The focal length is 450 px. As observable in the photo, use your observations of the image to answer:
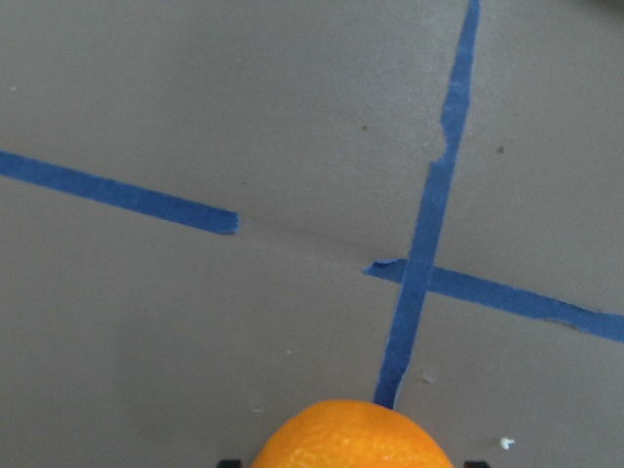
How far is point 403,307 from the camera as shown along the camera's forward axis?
172 mm

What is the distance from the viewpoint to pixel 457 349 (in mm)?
170

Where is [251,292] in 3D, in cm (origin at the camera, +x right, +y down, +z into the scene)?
(-2.4, 2.3, 17.3)

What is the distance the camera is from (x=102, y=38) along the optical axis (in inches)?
7.39

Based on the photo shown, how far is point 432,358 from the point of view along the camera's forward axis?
6.66 inches

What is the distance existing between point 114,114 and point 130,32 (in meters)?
0.036

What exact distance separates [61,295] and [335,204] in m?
0.111

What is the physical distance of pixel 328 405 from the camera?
156mm

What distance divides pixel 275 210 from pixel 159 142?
2.14 inches

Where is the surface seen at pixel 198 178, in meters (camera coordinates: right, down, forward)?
(-0.046, -0.021, 0.179)

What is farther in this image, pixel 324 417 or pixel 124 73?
pixel 124 73

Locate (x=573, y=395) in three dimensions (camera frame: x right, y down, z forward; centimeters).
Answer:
(9.7, 6.1, 16.7)

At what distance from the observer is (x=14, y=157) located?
180 millimetres

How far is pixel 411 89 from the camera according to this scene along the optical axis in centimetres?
18.5

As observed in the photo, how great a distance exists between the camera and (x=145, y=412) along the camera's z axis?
0.545 ft

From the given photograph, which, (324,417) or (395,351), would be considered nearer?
(324,417)

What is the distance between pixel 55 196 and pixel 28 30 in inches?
2.89

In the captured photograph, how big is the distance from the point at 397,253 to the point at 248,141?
74mm

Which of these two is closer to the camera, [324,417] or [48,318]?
[324,417]

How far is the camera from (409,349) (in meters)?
0.170

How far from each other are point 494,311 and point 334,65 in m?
0.117
